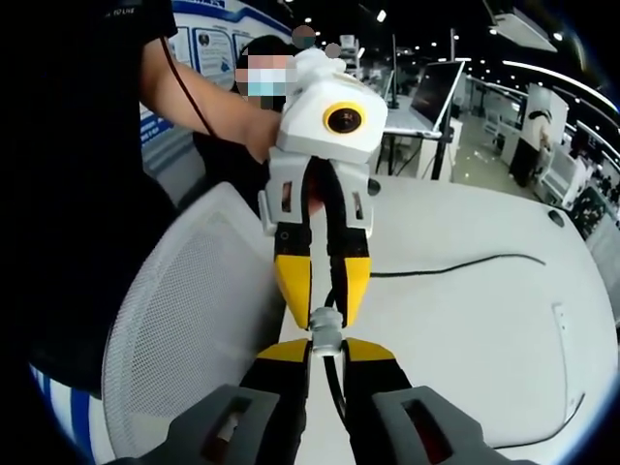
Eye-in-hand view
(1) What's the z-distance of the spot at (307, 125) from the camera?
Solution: About 4.8 in.
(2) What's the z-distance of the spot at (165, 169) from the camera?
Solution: About 45.9 in.
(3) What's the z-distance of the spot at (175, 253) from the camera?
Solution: About 8.8 in.
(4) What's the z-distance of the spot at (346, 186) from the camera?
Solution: About 6.2 in.
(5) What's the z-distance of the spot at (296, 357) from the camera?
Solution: About 3.3 in.
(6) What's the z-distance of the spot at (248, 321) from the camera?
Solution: About 11.5 in.
